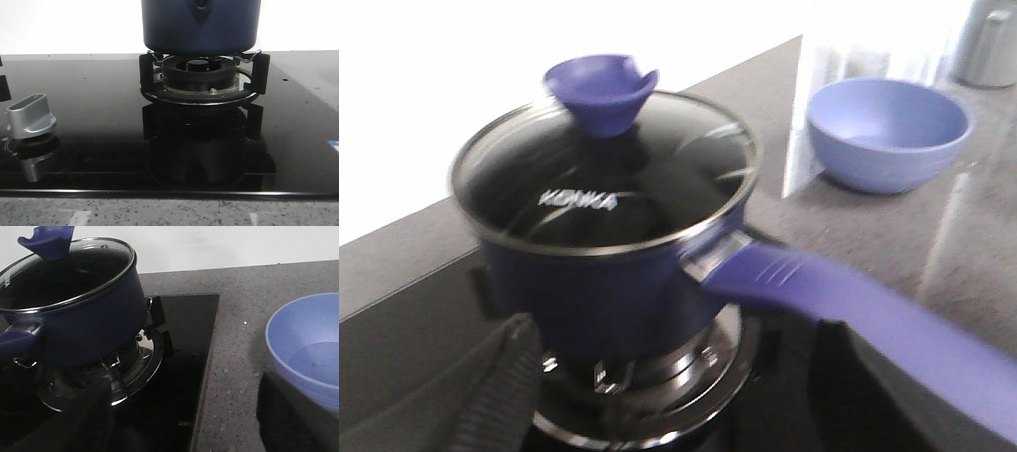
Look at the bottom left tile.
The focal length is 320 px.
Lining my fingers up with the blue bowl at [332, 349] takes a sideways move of 7 inches to the right.
